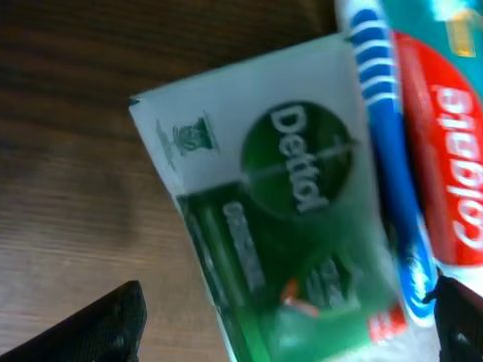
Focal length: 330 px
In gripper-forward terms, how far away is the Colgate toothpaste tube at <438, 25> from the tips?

0.014m

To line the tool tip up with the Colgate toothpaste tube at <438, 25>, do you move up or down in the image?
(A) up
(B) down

A

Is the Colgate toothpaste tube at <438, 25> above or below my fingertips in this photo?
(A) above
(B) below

A

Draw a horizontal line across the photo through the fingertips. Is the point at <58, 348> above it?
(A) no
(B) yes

A

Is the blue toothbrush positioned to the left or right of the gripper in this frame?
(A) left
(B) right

B

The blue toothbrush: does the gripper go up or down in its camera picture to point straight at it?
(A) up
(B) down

A

